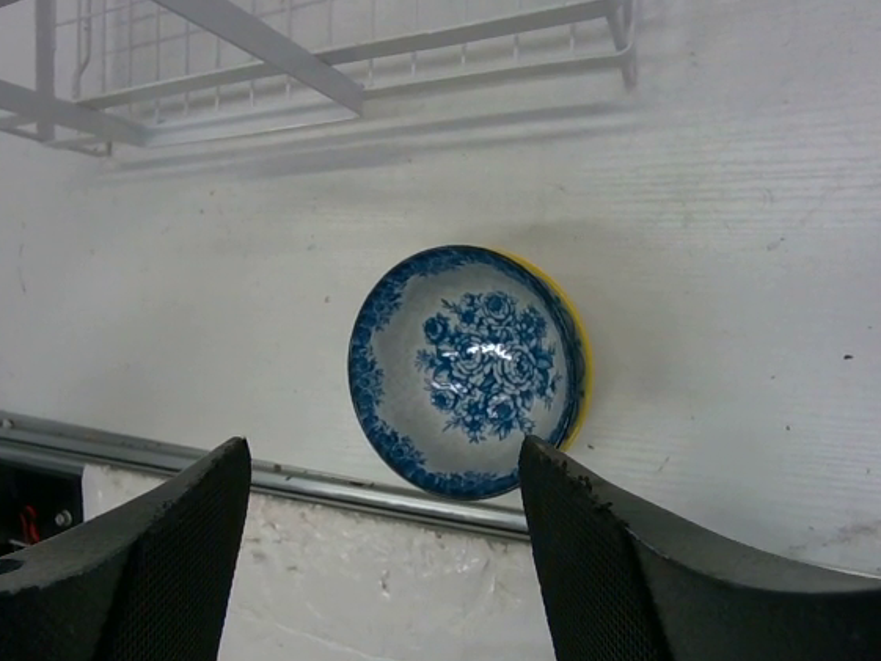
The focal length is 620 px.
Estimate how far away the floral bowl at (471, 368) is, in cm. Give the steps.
Physical size ≈ 11.8 cm
Opposite edges: (370, 442), (561, 294)
Size in pixels = √((561 - 370)² + (442 - 294)²) = 242 px
Distance from the camera = focal length · physical size / size in pixels = 620 · 11.8 / 242 = 30.2 cm
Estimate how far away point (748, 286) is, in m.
0.291
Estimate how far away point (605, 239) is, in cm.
31.8
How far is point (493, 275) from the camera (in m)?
0.290
